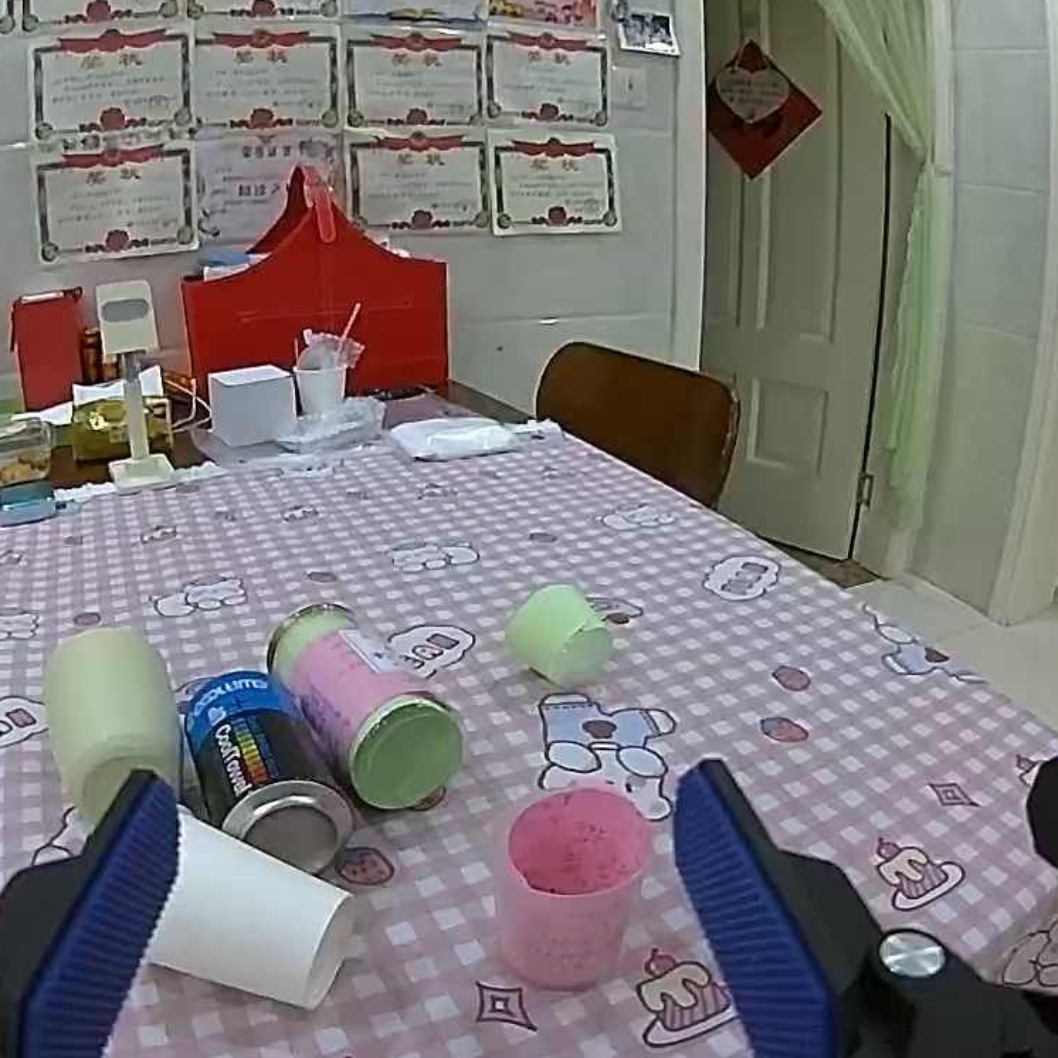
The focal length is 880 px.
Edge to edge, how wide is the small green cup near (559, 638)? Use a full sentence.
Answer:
From the image, the width of the small green cup near (559, 638) is estimated at 6.7 centimetres.
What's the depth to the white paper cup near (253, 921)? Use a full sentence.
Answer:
The z-distance from the camera to the white paper cup near (253, 921) is 31.8 centimetres.
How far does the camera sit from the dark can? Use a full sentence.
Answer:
Measured from the camera, the dark can is 39.0 centimetres away.
